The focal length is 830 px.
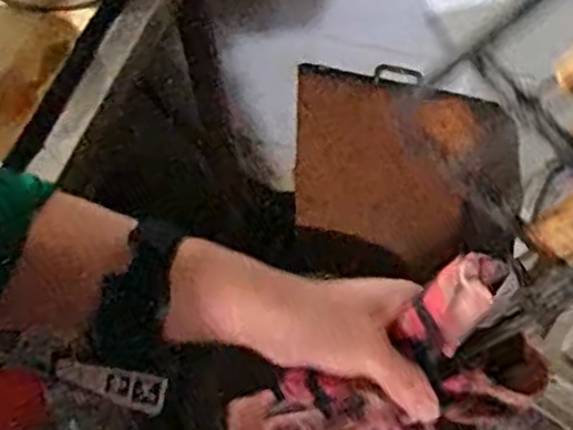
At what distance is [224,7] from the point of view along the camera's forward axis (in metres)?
1.197

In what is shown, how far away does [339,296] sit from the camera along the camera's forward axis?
485 millimetres

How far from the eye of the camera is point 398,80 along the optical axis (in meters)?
1.228

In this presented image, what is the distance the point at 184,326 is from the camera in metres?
0.482

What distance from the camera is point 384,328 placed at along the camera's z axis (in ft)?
1.589

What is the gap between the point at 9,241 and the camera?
0.433 m
